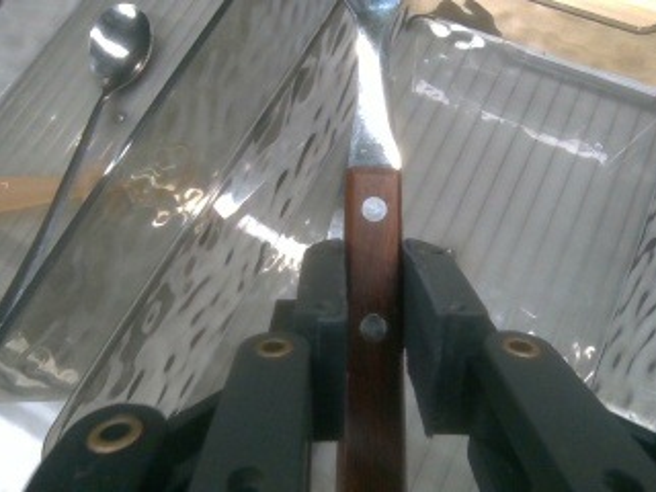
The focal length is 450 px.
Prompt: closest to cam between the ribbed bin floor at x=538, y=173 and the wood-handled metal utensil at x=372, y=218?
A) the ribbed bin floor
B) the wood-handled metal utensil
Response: B) the wood-handled metal utensil

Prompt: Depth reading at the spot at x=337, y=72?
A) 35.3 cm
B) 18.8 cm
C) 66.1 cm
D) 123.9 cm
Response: B) 18.8 cm

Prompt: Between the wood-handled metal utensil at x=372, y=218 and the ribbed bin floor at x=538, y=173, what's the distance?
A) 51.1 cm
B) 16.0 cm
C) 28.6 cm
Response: B) 16.0 cm

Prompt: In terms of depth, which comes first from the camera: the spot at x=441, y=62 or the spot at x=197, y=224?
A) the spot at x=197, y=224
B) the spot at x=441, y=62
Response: A) the spot at x=197, y=224

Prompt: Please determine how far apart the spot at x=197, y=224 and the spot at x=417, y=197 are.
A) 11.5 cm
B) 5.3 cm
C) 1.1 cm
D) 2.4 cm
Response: A) 11.5 cm

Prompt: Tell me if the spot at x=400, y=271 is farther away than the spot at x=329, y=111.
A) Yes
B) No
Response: B) No

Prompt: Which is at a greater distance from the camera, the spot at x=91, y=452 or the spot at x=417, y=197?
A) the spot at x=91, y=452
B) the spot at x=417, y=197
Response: B) the spot at x=417, y=197

